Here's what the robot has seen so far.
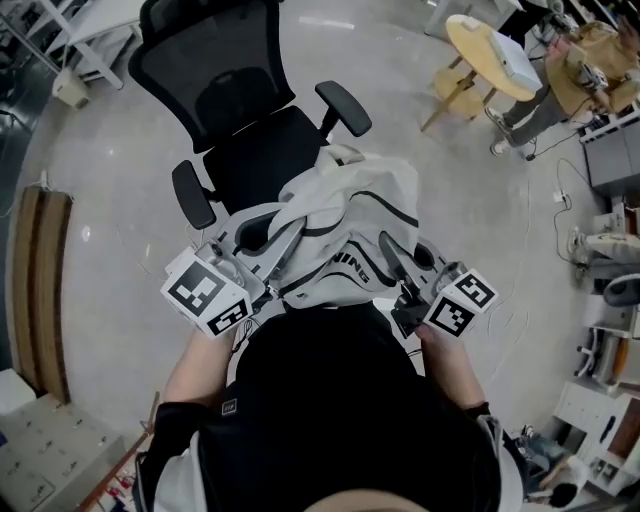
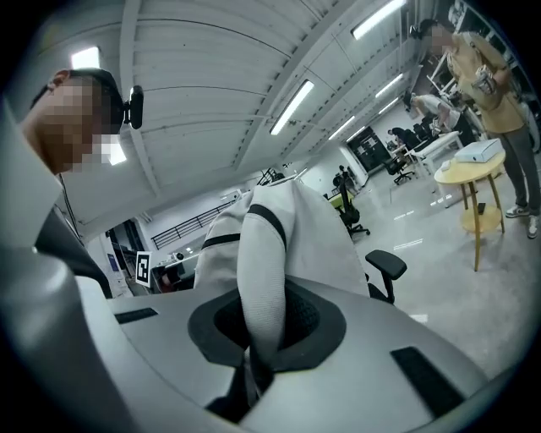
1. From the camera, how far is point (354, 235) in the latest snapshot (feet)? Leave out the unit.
7.5
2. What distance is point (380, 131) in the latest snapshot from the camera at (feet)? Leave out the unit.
13.2
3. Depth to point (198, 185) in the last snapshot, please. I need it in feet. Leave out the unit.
8.9
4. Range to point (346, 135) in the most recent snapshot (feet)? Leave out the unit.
16.5
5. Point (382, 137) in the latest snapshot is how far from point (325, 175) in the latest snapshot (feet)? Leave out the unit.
10.7
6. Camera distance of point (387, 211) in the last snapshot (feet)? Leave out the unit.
7.0
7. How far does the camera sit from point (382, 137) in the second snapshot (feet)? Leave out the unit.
13.4
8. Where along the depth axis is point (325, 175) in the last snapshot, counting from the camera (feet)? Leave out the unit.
16.7
